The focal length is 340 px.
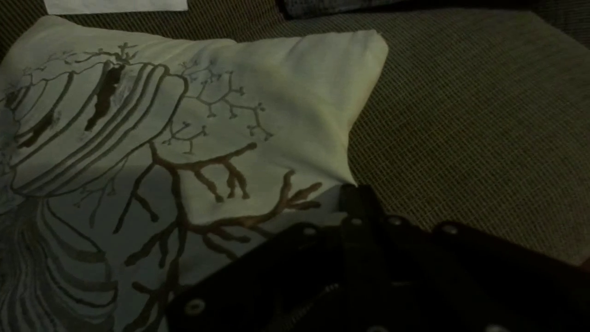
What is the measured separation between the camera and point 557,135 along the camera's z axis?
376mm

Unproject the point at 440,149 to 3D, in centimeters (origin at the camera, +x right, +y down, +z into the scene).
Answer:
(15.8, -2.0, 37.3)

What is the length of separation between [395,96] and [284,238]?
32.7 cm

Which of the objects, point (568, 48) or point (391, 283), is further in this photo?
point (568, 48)

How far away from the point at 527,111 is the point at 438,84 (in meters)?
0.102

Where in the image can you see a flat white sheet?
(118, 5)

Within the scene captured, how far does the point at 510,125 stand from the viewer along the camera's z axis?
382 millimetres

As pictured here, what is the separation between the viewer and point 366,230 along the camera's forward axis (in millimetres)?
121

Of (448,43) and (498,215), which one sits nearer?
(498,215)

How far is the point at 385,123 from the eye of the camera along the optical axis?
389 mm

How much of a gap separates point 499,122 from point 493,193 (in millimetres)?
86

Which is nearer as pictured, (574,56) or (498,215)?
(498,215)

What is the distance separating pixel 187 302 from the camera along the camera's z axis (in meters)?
0.087

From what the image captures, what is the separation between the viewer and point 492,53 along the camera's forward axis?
0.423 m

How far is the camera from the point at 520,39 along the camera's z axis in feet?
1.426

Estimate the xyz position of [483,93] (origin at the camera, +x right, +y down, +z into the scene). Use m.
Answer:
(0.220, -0.088, 0.399)

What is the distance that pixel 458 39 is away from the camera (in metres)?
0.433
